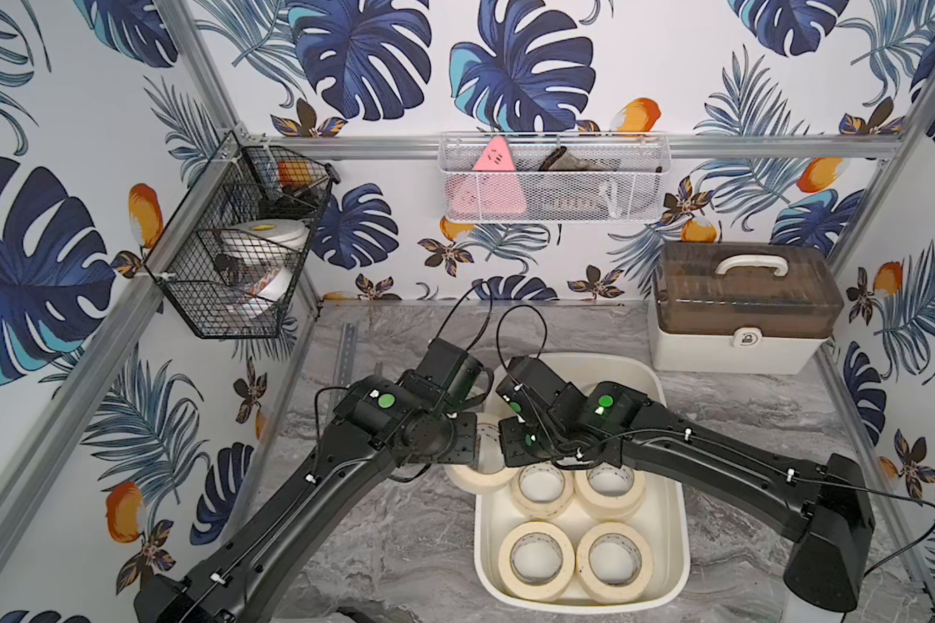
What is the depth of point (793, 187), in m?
1.027
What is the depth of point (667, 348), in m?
1.032
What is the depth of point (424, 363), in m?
0.575
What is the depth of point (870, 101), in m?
0.902
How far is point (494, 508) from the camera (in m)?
0.912
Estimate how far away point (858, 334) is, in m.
1.095
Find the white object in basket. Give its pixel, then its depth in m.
(255, 254), 0.822 m
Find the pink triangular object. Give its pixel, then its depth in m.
(493, 188), 0.886 m
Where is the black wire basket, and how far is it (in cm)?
(227, 263), 95.8 cm
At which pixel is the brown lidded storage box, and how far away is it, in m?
(750, 309), 0.984 m
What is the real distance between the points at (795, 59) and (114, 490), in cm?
118.5
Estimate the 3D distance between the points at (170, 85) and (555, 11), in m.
0.597
